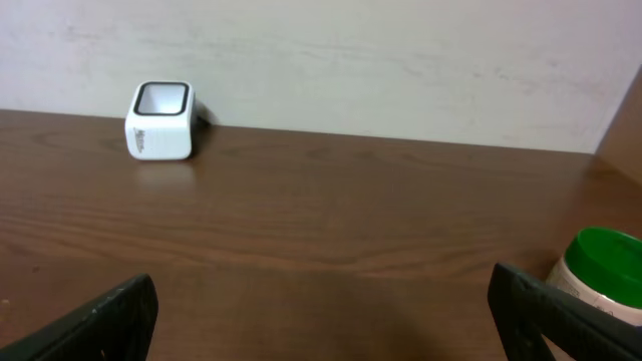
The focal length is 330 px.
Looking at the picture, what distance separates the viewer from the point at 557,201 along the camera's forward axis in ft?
1.57

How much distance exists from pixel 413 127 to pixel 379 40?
0.17m

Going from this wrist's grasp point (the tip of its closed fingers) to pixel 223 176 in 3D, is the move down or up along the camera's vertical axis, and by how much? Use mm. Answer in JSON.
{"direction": "up", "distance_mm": 38}

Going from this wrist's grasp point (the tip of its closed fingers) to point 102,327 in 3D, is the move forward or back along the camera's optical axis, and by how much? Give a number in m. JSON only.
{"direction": "back", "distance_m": 0.024}

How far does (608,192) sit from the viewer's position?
51.1 centimetres

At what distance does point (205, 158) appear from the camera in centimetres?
50.1

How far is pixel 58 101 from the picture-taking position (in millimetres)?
602

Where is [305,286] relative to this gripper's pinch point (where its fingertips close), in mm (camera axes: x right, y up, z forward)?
(-12, -66, 211)

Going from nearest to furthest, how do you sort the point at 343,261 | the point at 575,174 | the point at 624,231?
the point at 343,261 → the point at 624,231 → the point at 575,174

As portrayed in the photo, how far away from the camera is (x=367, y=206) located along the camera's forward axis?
1.399ft

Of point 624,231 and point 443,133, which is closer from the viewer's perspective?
point 624,231

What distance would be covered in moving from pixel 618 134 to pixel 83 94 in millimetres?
986

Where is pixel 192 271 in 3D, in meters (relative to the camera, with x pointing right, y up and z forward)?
(-0.121, -0.088, 0.311)

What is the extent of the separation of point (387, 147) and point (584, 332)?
53.6 cm

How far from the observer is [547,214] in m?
0.45

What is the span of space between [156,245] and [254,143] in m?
0.26

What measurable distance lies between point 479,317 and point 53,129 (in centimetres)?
68.3

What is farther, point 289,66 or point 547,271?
point 289,66

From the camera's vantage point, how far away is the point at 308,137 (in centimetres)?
59.7

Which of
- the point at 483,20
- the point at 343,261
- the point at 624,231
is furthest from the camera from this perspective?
the point at 483,20

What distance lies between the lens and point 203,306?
28.0 cm

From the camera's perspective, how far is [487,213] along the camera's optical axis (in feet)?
1.43

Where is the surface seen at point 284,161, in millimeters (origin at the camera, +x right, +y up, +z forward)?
(-53, 27, 511)

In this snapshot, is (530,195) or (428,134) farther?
(428,134)

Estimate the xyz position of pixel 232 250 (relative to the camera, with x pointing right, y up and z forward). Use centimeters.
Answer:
(-8.9, -7.4, 33.9)

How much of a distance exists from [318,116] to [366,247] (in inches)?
12.25

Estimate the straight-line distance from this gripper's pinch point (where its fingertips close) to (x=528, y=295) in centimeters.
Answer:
5.4
